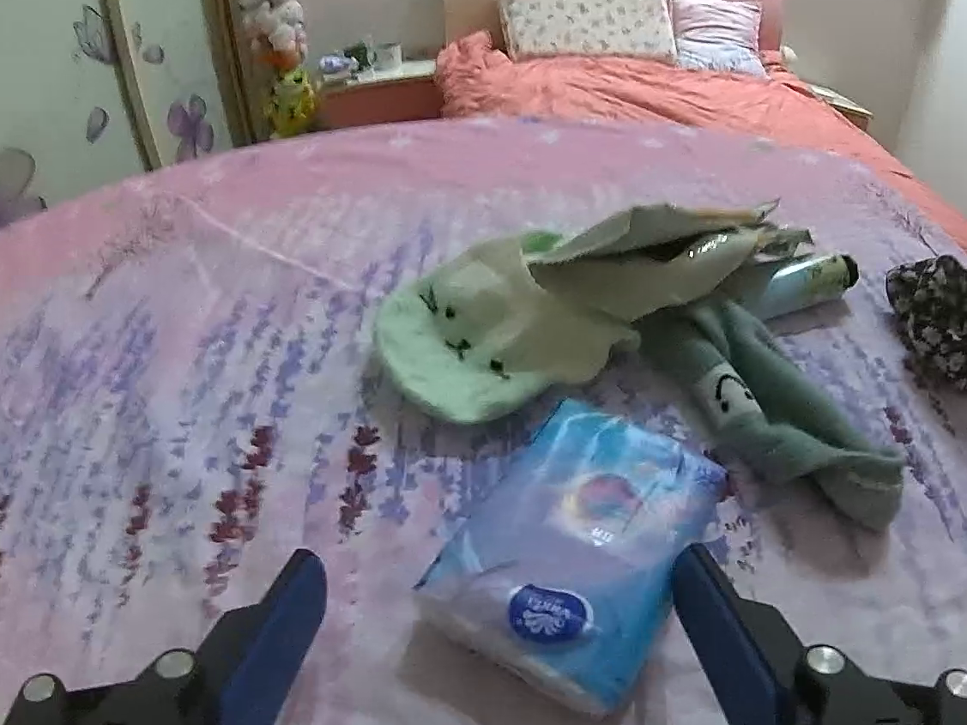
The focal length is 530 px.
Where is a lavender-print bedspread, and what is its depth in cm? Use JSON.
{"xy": [83, 442], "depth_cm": 17.1}
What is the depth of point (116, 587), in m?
0.133
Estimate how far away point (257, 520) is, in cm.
15.1
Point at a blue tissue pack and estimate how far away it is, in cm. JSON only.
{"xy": [555, 574], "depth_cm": 11.2}
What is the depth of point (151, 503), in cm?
15.4
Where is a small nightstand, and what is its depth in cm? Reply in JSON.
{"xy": [402, 93], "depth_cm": 157.2}
